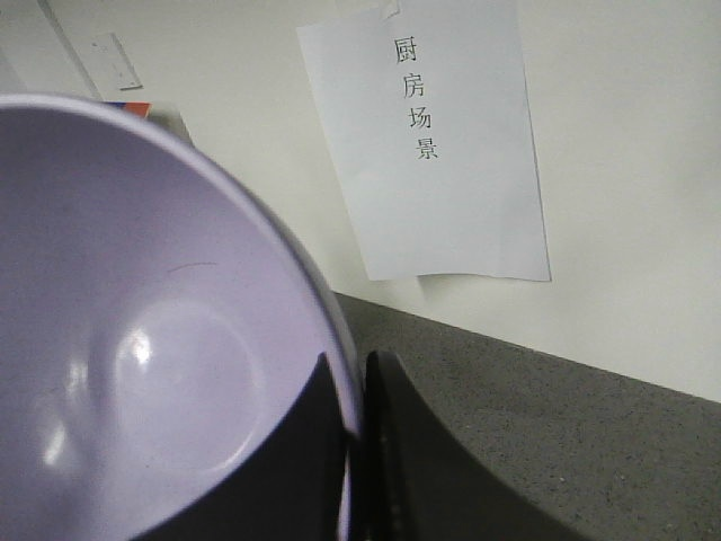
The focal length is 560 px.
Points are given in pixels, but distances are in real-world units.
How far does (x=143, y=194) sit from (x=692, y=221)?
47.6cm

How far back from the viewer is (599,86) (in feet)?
1.501

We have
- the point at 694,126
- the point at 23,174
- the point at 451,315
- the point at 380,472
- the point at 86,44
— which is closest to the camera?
the point at 380,472

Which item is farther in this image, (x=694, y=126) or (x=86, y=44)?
(x=86, y=44)

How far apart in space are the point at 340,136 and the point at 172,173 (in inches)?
19.54

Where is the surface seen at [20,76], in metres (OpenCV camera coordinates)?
(-0.718, -0.377, 1.191)

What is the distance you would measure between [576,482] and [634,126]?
312 mm

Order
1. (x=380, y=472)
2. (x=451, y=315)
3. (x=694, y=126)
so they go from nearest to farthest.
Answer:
(x=380, y=472), (x=694, y=126), (x=451, y=315)

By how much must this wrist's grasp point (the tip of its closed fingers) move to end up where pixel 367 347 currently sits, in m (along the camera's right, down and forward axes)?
(0.010, 0.093, 0.606)

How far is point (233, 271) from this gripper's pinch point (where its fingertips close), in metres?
0.049

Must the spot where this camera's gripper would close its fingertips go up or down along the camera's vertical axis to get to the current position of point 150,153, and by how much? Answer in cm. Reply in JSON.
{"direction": "up", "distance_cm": 5.3}

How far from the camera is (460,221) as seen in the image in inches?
24.69

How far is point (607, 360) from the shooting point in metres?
0.613

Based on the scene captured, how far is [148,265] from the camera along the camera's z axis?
0.507 ft

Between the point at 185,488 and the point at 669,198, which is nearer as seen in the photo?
the point at 185,488

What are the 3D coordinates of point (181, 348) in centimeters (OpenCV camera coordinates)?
(-5.0, 2.7, 15.9)

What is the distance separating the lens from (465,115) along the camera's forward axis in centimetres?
53.7

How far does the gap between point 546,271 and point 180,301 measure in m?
0.510

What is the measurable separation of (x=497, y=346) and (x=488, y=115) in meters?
0.282

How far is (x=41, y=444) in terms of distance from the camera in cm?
15.4

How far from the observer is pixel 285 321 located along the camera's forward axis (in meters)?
0.142

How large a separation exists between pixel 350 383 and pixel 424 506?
36mm

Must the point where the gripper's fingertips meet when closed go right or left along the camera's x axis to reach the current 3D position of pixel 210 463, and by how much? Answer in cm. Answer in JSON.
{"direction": "left", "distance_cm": 4.1}

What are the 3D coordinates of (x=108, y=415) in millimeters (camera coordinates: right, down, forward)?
(-72, 46, 161)

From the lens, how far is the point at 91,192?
0.139 metres

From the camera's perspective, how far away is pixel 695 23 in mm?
386

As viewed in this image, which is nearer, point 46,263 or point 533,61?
point 46,263
